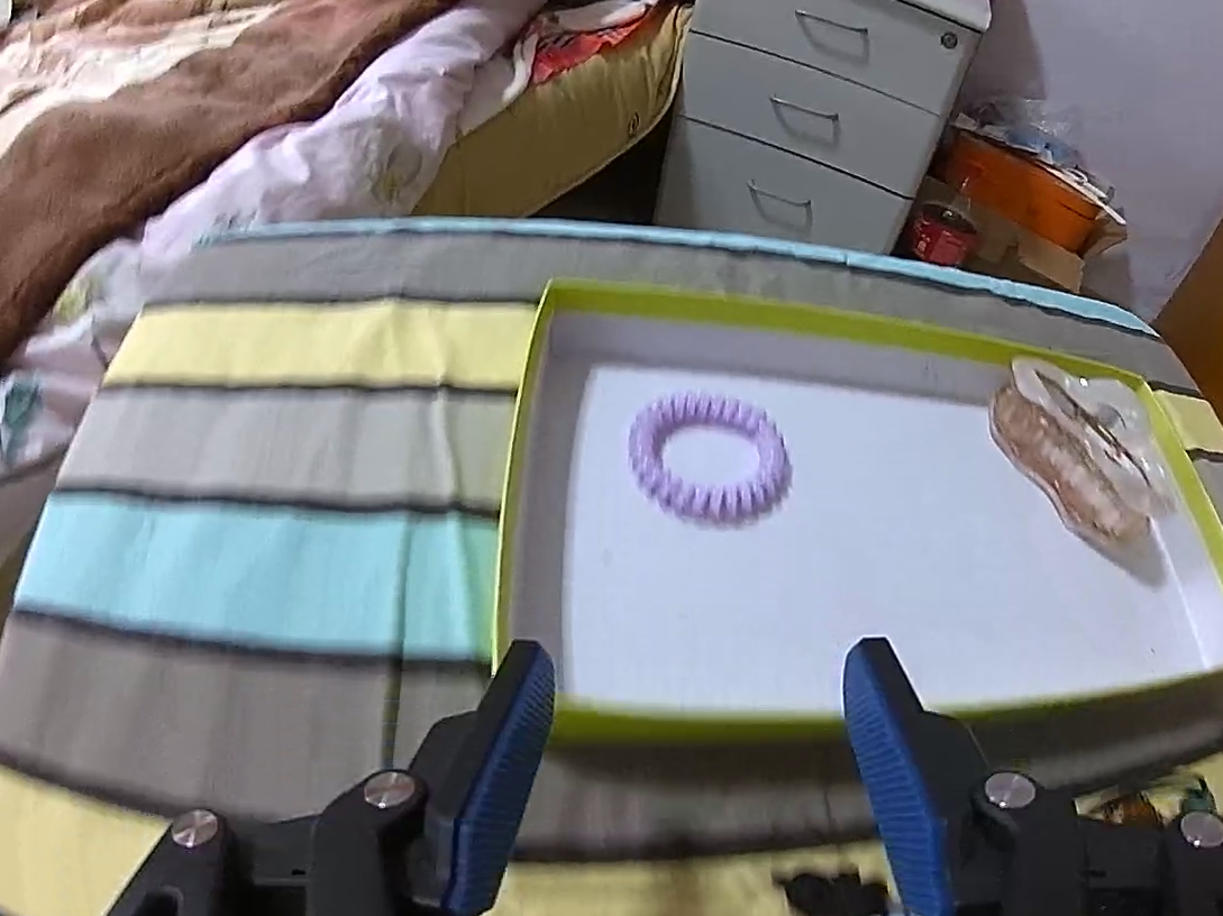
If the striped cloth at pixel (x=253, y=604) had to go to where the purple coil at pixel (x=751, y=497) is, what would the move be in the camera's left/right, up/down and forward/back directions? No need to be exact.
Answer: 0.15 metres to the right; 0.03 metres up; 0.05 metres forward
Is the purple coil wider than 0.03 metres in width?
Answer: yes
